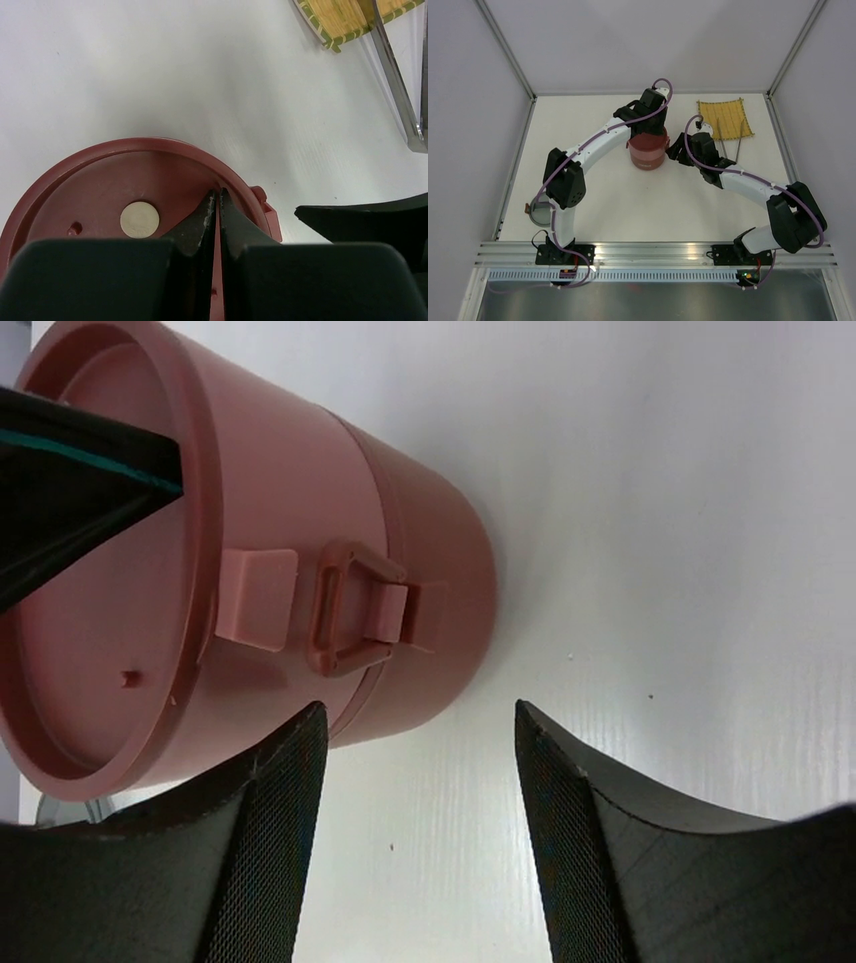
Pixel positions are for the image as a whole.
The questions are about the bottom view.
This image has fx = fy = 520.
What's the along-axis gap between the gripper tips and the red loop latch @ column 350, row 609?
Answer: 1.0 inches
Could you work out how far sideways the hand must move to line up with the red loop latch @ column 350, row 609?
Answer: 0.8 inches to the left
